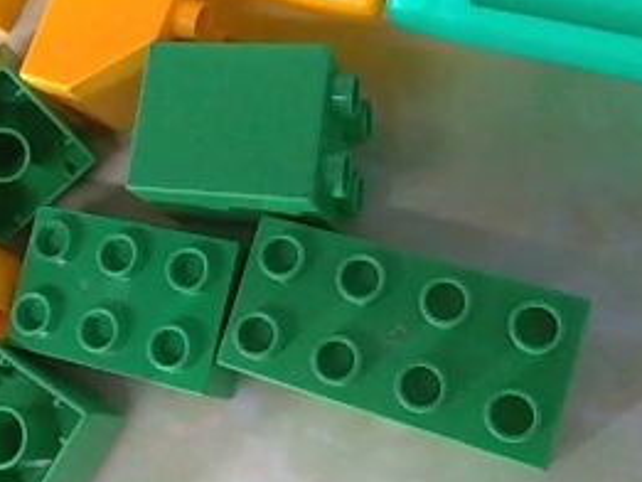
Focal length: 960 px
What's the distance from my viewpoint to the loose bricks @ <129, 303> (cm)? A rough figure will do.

20 centimeters

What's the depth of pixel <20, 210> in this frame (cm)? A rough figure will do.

22 centimeters

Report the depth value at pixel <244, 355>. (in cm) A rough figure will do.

19 centimeters

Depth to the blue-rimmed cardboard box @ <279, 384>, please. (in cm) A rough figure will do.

I'd need a view that shows the blue-rimmed cardboard box, and this one doesn't.

